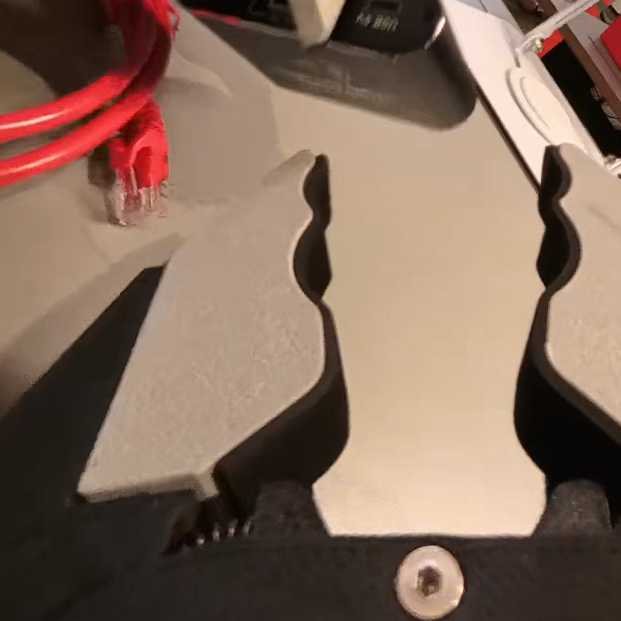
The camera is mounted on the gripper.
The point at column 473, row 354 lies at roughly 243 millimetres from the camera.
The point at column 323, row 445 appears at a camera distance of 81 millimetres.
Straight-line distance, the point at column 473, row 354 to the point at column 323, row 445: 176 millimetres.
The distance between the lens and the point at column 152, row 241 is 182 millimetres.
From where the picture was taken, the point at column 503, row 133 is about 366 millimetres away.
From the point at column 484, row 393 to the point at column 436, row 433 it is 37 millimetres.
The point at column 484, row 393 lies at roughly 237 millimetres from the camera.
